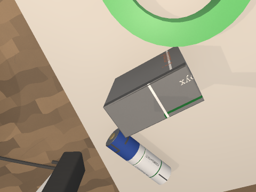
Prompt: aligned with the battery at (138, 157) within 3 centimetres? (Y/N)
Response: N.

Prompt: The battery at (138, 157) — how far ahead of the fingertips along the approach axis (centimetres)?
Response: 9.5 centimetres.

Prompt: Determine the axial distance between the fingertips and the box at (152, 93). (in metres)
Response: 0.057 metres.

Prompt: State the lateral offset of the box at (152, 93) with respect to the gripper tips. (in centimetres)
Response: Left by 1.1 centimetres.

